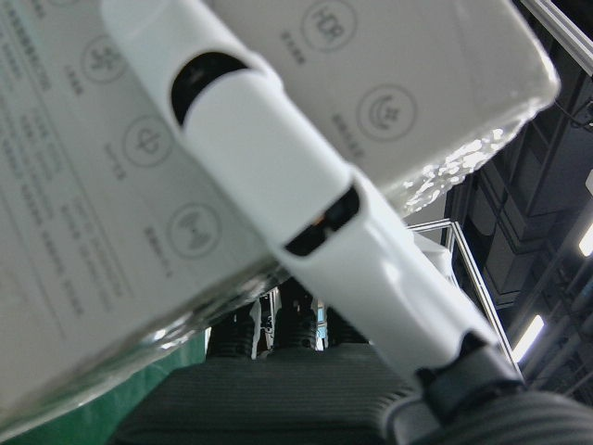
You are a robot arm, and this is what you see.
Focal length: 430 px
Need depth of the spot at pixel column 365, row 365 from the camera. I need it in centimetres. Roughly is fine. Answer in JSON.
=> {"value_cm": 20}
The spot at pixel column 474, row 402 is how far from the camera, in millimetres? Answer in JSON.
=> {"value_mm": 126}
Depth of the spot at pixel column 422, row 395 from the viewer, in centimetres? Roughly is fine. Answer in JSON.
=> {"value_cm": 14}
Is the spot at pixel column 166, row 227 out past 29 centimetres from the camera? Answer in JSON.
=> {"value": false}
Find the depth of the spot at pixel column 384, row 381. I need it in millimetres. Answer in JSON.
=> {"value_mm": 180}
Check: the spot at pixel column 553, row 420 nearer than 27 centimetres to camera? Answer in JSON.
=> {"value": true}
